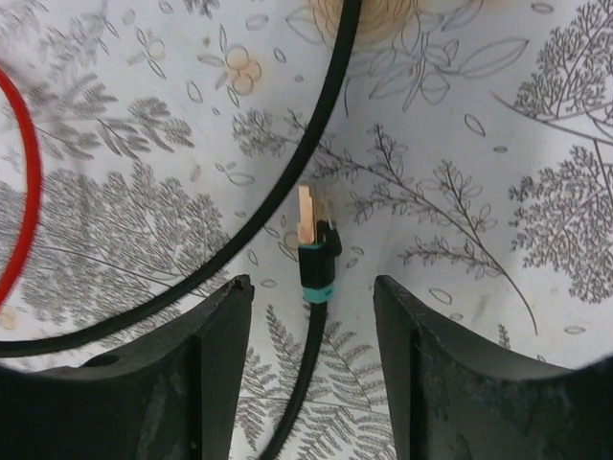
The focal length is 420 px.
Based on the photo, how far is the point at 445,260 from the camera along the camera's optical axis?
14.4 cm

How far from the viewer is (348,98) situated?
145 millimetres

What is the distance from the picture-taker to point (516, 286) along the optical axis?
5.42 inches

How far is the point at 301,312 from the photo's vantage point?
0.549 ft

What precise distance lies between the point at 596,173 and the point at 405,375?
8.7 cm

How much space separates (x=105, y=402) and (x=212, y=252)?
0.422ft

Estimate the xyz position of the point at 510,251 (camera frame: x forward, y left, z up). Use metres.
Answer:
(0.136, -0.068, -0.007)

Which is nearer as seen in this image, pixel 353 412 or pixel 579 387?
pixel 579 387

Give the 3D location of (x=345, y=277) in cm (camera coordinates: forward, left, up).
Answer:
(15.8, -1.5, -1.8)

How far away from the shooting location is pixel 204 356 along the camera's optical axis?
0.282 feet

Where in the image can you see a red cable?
(32, 192)

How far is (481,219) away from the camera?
0.451 ft

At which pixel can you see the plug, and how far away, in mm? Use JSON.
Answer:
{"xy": [318, 251], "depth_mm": 144}

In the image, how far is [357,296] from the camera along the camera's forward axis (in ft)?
0.517

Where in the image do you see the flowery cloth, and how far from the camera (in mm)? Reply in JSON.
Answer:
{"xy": [575, 144], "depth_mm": 124}

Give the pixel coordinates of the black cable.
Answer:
(327, 86)

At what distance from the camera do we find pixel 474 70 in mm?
130

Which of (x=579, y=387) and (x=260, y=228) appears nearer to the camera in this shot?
(x=579, y=387)

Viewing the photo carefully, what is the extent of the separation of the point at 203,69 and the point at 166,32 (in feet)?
0.072

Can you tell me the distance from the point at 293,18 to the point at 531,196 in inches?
3.97

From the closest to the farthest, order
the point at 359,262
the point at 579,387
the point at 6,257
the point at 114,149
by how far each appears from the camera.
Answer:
the point at 579,387 < the point at 359,262 < the point at 114,149 < the point at 6,257
